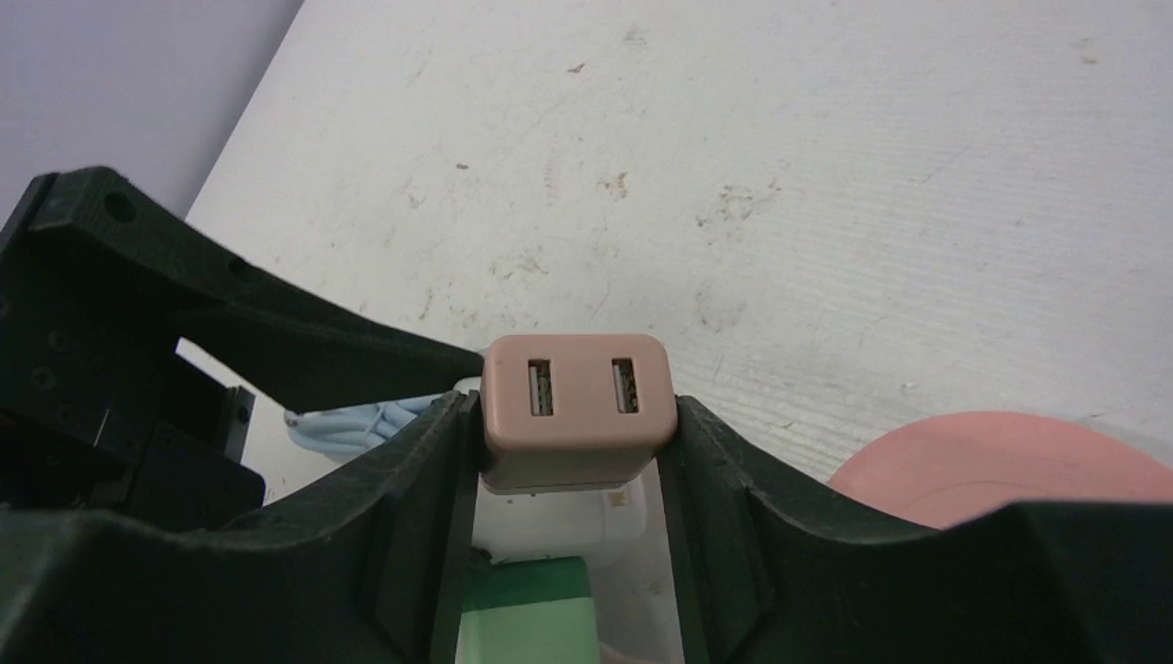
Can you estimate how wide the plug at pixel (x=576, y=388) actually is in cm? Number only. 3.9
